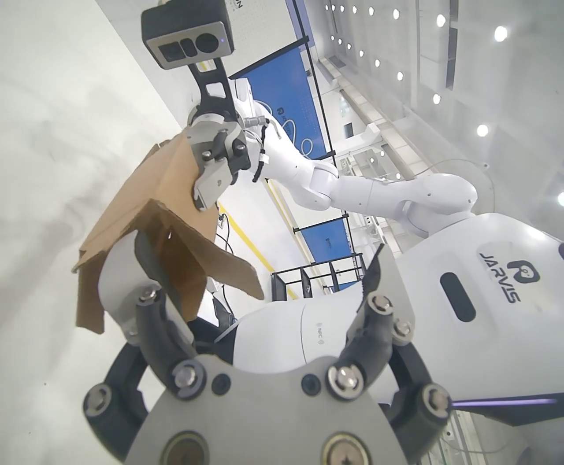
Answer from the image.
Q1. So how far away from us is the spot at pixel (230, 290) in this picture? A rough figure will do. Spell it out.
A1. One hundred seventy-one centimetres

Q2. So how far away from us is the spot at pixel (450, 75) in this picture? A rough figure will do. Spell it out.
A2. Three hundred fifty-six centimetres

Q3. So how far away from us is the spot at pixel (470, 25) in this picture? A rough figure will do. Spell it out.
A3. Two hundred eighty-six centimetres

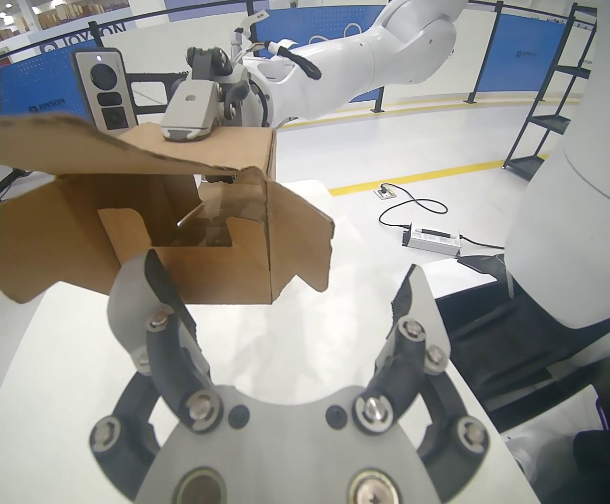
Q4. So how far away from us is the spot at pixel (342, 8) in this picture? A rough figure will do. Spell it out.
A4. Two hundred twelve centimetres

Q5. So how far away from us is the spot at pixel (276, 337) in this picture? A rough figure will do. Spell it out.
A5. Thirty-two centimetres

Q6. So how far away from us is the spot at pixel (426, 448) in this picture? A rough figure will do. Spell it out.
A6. Six centimetres

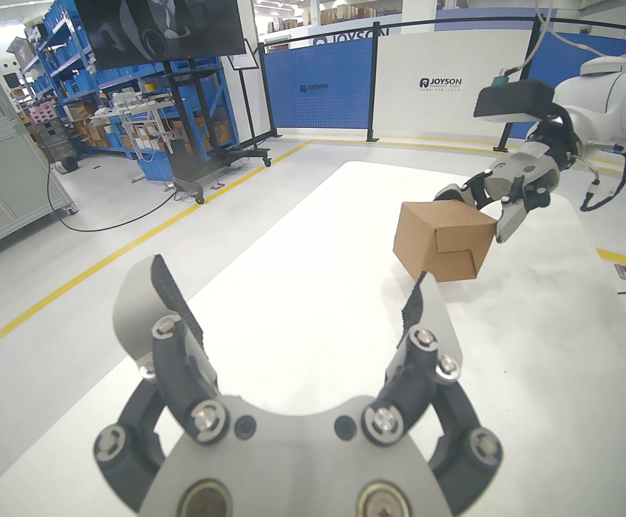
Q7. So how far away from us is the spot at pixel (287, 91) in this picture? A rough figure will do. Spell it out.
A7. Three hundred sixteen centimetres

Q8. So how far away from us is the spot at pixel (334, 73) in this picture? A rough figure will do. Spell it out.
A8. Two hundred seventy-four centimetres

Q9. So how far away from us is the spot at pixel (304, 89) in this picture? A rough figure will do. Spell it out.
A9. Three hundred four centimetres

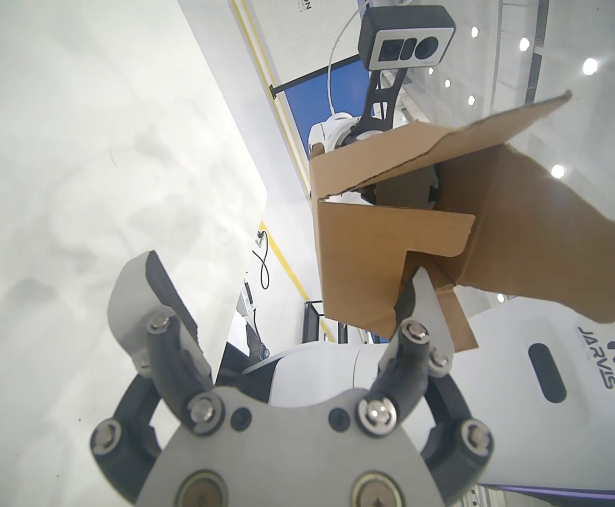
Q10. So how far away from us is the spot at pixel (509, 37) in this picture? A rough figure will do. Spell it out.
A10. Two hundred ninety-four centimetres

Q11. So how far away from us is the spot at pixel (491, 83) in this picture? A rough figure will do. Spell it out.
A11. Three hundred fifty-two centimetres

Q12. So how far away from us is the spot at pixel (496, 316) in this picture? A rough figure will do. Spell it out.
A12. Thirty-three centimetres

